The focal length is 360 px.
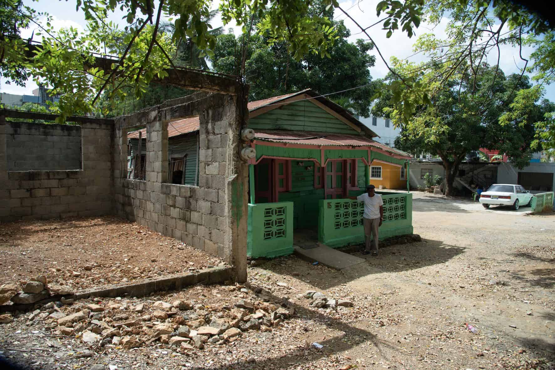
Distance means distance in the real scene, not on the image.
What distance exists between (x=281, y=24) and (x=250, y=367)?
4300mm

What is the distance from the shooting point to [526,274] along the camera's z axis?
7672 mm

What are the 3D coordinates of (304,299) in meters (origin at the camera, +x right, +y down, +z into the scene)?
(0.45, 1.87, 5.90)

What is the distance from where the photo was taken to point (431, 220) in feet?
52.0

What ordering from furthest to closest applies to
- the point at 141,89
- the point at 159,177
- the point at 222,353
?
the point at 159,177
the point at 141,89
the point at 222,353

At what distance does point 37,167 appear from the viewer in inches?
522

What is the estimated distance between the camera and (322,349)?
421 centimetres

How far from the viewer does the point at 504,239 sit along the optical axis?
11625mm

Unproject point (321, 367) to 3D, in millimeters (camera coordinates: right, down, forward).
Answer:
(461, 1921, 3801)

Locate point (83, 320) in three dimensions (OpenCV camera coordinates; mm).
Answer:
(-2204, 1540, 4125)

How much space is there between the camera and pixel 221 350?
3.97 m

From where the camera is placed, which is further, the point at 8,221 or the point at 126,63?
the point at 8,221

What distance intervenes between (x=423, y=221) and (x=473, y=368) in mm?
12056

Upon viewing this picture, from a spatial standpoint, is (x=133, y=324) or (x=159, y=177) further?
(x=159, y=177)

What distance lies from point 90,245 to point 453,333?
22.4 ft

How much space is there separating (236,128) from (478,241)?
351 inches

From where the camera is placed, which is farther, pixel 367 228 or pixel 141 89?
pixel 367 228

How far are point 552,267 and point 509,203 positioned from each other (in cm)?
1267

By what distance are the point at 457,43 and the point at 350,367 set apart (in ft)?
27.6

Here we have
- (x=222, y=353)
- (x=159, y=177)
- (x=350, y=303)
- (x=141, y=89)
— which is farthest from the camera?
(x=159, y=177)

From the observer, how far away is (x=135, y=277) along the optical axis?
5633 mm

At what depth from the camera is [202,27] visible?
148 inches

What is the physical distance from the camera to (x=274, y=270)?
7242mm
